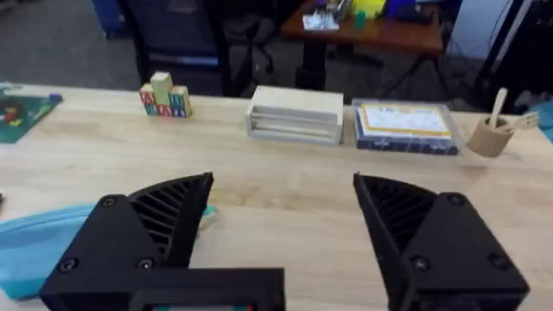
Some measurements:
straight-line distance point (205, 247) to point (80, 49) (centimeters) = 326.8
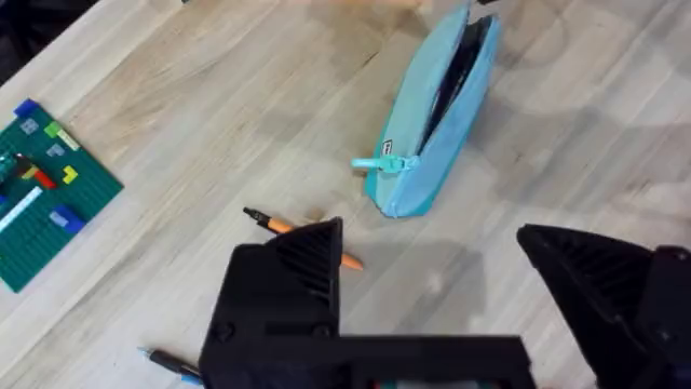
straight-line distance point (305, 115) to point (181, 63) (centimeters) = 16.6
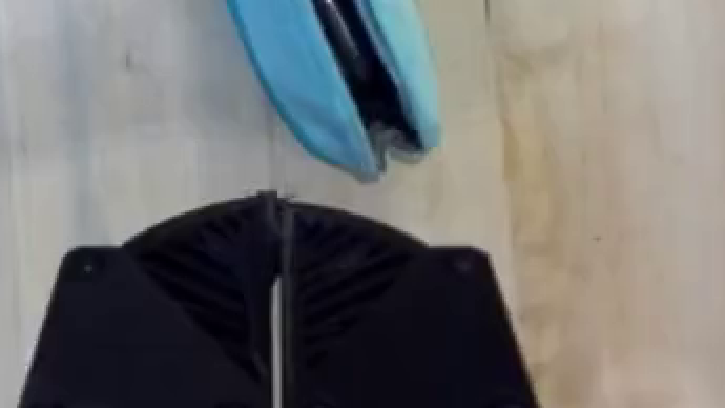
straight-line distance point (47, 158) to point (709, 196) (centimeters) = 38.3
